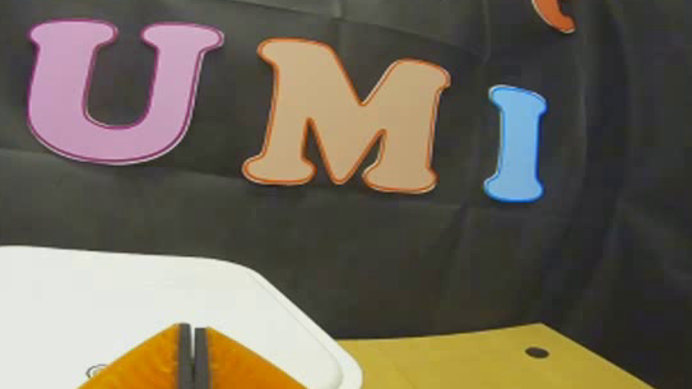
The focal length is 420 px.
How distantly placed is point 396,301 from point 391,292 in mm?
28

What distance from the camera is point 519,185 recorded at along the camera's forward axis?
78.2cm

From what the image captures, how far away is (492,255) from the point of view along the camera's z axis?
798mm

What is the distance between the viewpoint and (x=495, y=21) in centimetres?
70.8

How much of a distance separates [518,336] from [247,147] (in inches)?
30.31

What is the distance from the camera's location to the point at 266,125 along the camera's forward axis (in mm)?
600

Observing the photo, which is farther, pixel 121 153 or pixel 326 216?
pixel 326 216

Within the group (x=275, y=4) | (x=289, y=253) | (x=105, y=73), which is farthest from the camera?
(x=289, y=253)

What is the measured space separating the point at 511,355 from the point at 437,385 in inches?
9.57

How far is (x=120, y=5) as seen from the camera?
1.594 ft

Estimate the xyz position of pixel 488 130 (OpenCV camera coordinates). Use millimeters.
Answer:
(285, -130, 737)

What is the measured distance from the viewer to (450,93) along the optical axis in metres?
0.696

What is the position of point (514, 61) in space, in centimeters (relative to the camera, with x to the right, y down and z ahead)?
(36.4, -28.2, 72.3)

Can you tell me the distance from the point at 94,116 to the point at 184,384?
567 millimetres

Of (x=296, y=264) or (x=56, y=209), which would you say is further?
(x=296, y=264)

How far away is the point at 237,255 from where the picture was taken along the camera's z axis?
635 millimetres

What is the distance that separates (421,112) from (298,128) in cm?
22.3

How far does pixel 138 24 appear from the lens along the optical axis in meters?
0.502

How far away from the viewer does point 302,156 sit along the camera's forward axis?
0.629m

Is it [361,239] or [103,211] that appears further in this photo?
[361,239]

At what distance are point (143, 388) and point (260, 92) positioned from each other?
1.830 ft

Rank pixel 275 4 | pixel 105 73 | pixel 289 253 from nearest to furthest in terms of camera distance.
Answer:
pixel 105 73 → pixel 275 4 → pixel 289 253

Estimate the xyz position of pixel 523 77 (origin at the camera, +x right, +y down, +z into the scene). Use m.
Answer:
(0.387, -0.253, 0.739)
